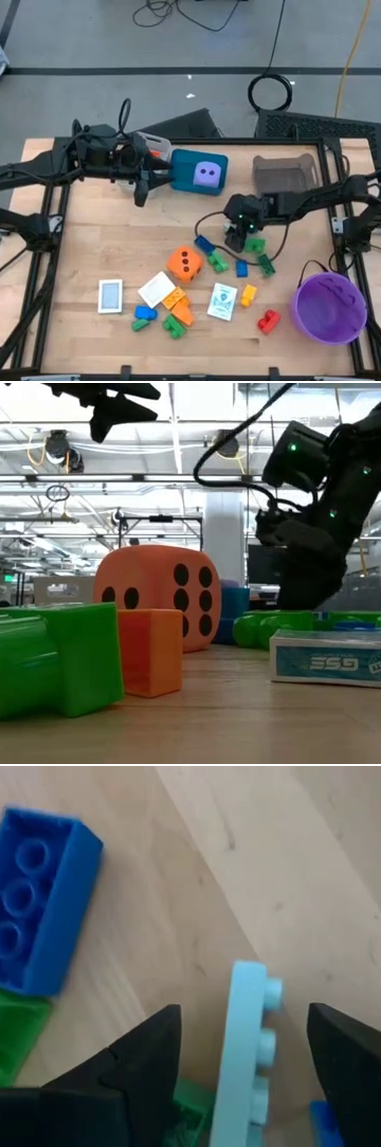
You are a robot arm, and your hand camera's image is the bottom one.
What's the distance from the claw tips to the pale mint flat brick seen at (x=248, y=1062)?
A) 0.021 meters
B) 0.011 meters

A

